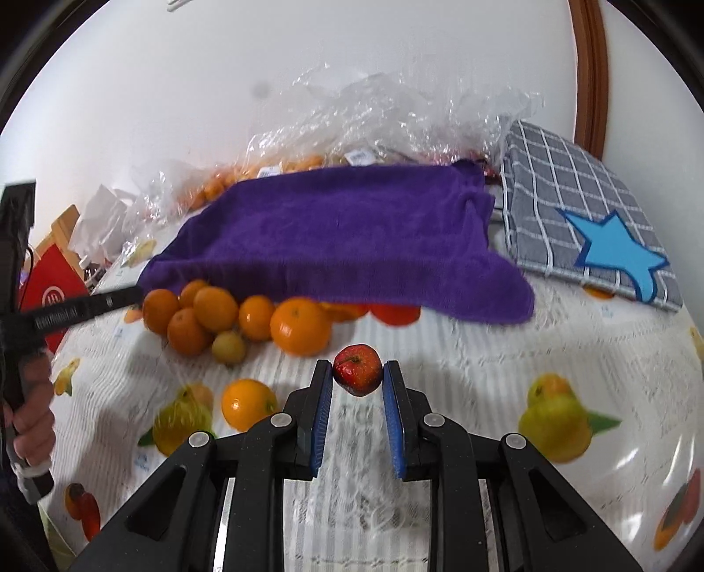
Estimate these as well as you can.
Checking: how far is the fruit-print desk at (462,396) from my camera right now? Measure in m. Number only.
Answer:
0.15
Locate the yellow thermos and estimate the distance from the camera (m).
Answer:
yellow thermos not visible
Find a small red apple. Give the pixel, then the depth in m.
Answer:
(357,369), 0.11 m
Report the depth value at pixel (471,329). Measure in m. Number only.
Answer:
0.18
